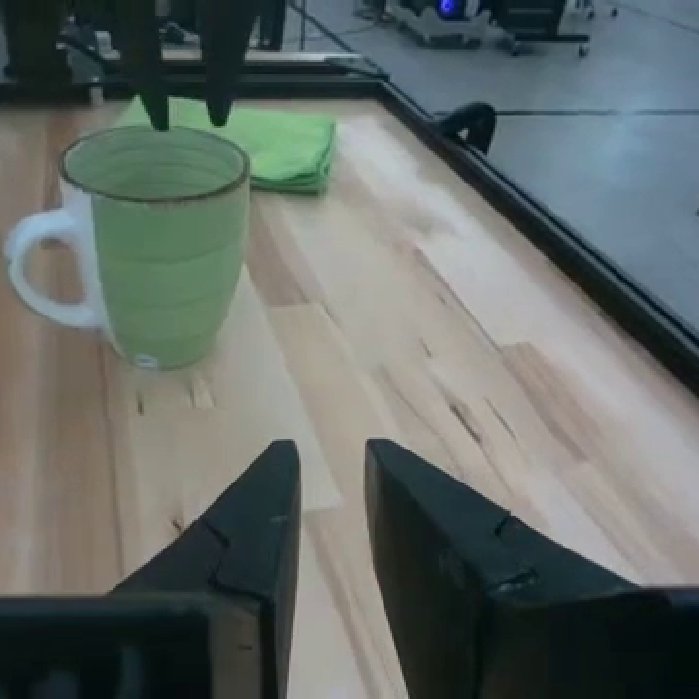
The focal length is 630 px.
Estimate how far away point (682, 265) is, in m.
2.248
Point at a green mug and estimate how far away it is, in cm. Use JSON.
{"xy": [148, 220], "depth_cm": 26.7}
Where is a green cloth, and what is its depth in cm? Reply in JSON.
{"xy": [288, 138], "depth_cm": 56.7}
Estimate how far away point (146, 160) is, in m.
0.333
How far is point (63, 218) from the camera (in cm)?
27.9
